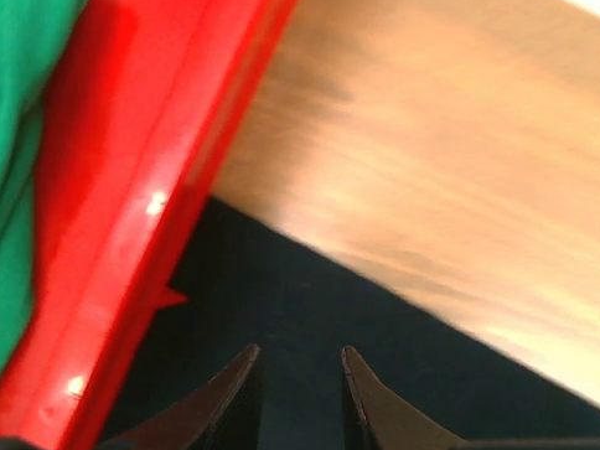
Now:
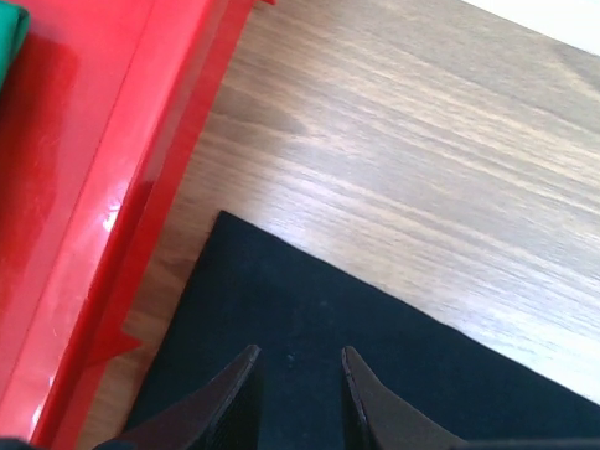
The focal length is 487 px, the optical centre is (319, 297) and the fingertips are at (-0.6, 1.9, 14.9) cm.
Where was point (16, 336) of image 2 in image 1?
[67, 289]
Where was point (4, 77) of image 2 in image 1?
[70, 31]
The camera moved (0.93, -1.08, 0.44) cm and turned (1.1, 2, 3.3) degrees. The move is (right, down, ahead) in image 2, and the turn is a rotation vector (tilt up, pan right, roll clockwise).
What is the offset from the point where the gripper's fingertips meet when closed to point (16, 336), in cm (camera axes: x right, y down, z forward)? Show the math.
Match in image 1: (67, 289)
Lens distortion: small
Without the rotation = (67, 289) rotated by (-1.1, -2, -3.3) degrees = (45, 314)
Parallax in x = 45 − 16 = 29 px
Pixels from centre = 45 − 319 = -274 px
Depth = (focal length × move right − pixels from centre × move ahead) / parallax = (487 × 0.93 − (-274) × 0.44) / 29 = (452.91 − (-120.56)) / 29 = 573.47 / 29 = 19.8 cm
Right of the camera ≈ -12.5 cm
Down from the camera ≈ 1.6 cm
From the fingertips = (right, down, depth) − fingertips = (-12.5, 1.6, 19.8) − (-0.6, 1.9, 14.9) = (-11.9, -0.3, 4.9) cm
Is that point where the fingertips would close? no
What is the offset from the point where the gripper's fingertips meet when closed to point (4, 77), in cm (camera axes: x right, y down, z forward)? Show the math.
Match in image 1: (70, 31)
Lens distortion: small
Without the rotation = (70, 31) rotated by (-1.1, -2, -3.3) degrees = (36, 53)
Parallax in x = 36 − 4 = 32 px
Pixels from centre = 36 − 319 = -283 px
Depth = (focal length × move right − pixels from centre × move ahead) / parallax = (487 × 0.93 − (-283) × 0.44) / 32 = (452.91 − (-124.52)) / 32 = 577.43 / 32 = 18.0 cm
Right of the camera ≈ -11.8 cm
Down from the camera ≈ -8.3 cm
From the fingertips = (right, down, depth) − fingertips = (-11.8, -8.3, 18.0) − (-0.6, 1.9, 14.9) = (-11.2, -10.2, 3.1) cm
Is that point where the fingertips would close? no
